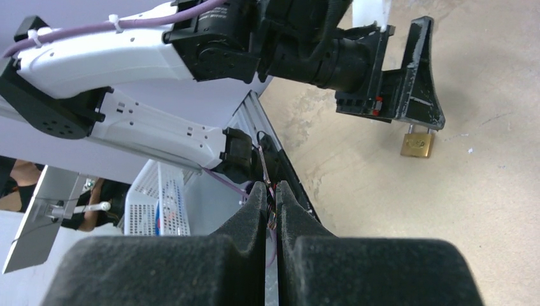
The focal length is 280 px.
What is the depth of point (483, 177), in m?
0.309
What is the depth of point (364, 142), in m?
0.448
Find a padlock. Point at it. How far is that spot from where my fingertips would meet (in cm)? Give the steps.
Where the fingertips would meet: pixel (272, 185), depth ≈ 15.0 cm
Padlock: pixel (417, 146), depth ≈ 36.6 cm
Ahead = object depth - fingertip depth = 36.6 - 15.0 = 21.6 cm
Right of the fingertips ≈ 19.1 cm
Down from the fingertips ≈ -3.0 cm
Total distance = √(ahead² + right² + down²) = √(21.6² + 19.1² + (-3.0)²) = 29.0 cm
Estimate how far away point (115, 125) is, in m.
0.386
